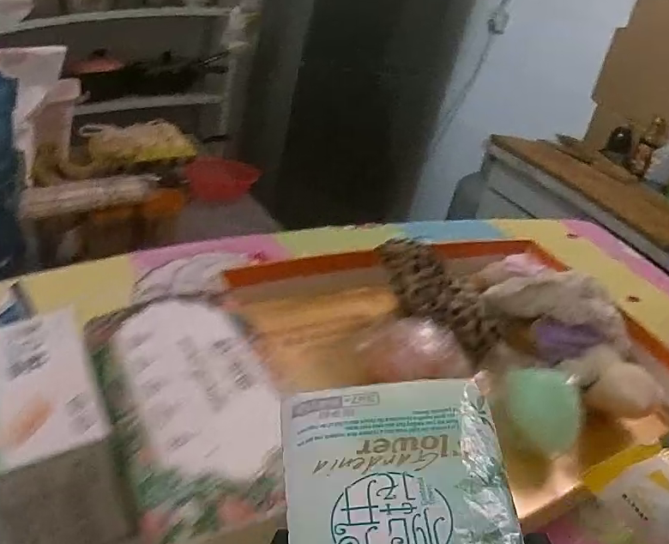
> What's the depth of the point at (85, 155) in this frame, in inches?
About 51.5 in.
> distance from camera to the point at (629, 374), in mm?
Approximately 291 mm.
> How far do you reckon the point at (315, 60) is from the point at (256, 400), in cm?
About 186.5 cm.
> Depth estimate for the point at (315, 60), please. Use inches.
73.5 in or so.
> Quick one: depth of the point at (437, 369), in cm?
It's 27.3 cm away.
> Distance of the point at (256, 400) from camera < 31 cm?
Yes
